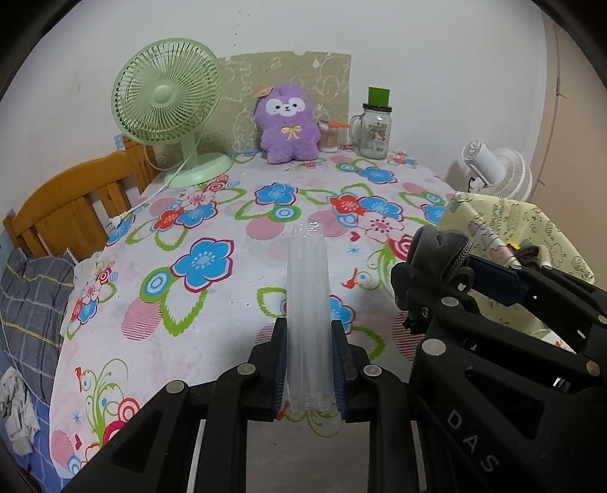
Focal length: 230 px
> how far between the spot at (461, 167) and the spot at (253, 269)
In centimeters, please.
92.4 centimeters
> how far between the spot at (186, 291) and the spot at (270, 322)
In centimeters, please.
10.7 centimeters
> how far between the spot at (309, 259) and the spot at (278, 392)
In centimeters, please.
7.6 centimeters
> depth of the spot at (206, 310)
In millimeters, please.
220 millimeters
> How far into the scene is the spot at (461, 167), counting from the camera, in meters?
0.730 meters
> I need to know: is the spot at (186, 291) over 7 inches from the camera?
yes
